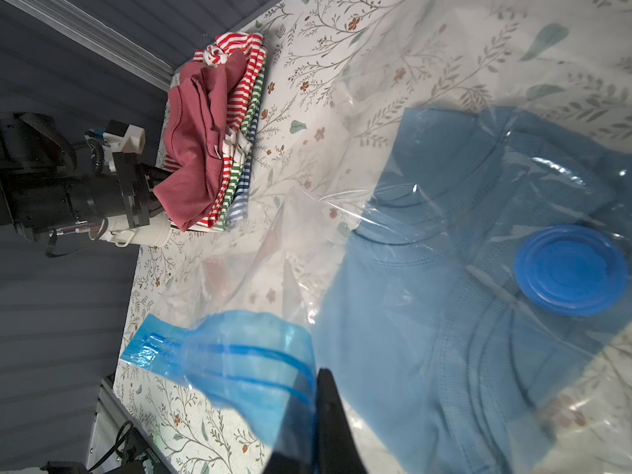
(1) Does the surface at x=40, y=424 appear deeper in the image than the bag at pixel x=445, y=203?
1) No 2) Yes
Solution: 2
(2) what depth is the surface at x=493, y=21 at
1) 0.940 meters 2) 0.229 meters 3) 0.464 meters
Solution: 2
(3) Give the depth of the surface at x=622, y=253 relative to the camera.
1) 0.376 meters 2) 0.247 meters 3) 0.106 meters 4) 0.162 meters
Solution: 4
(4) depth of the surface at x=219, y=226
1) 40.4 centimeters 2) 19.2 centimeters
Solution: 1
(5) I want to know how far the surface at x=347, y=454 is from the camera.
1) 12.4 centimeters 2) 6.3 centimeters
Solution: 2
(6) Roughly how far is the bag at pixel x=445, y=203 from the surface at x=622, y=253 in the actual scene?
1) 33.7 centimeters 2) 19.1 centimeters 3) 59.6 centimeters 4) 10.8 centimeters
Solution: 4
